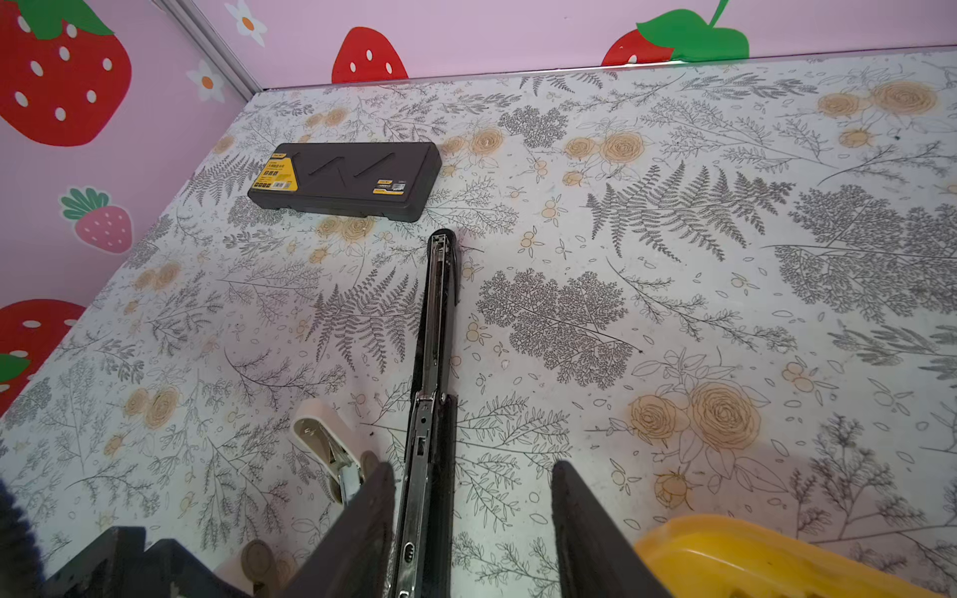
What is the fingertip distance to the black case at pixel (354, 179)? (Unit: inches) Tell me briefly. It measures 14.2in.
